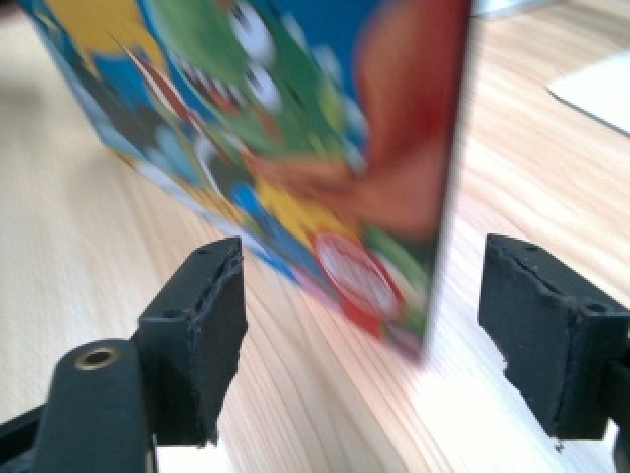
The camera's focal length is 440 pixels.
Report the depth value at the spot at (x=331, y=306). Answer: 0.172 m
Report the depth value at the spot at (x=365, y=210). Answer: 0.121 m
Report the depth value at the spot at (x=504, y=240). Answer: 0.088 m
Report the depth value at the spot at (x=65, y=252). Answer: 0.205 m
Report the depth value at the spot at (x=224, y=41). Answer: 0.122 m
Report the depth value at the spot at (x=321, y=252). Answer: 0.153 m
